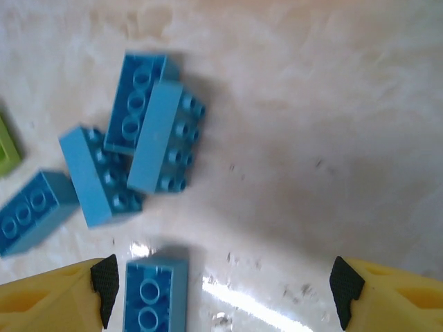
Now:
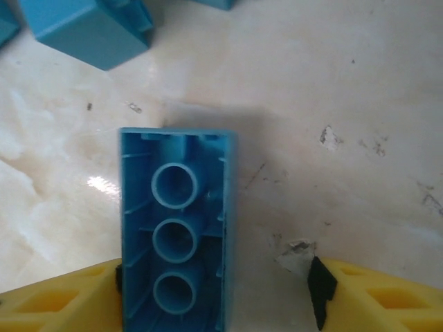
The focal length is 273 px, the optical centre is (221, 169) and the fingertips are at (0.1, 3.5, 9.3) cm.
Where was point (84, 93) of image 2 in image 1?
[110, 234]
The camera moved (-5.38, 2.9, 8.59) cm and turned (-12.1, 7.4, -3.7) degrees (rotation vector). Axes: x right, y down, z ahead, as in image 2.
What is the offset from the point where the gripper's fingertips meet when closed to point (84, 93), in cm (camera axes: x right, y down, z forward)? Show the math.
Same point in image 1: (110, 234)
Lens distortion: small
Without the rotation = (110, 234) rotated by (12.1, -7.4, 3.7) degrees = (68, 169)
Disparity in y = 169 - 93 = 76 px
Pixels from centre = 169 - 169 = 0 px
Depth = (focal length * move down - pixels from centre * move ahead) / disparity = (273 * 2.9 - 0 * 8.59) / 76 = (791.7 - 0) / 76 = 791.7 / 76 = 10.4 cm
Right of the camera = (x - centre x) * depth / focal length = (84 - 221) * 10.4 / 273 = -5.2 cm
Down from the camera = (y - centre y) * depth / focal length = (93 - 169) * 10.4 / 273 = -2.9 cm
Offset = (right, down, depth) - fingertips = (-5.2, -2.9, 10.4) - (0.1, 3.5, 9.3) = (-5.3, -6.4, 1.1) cm
Is that point where the fingertips would close? no
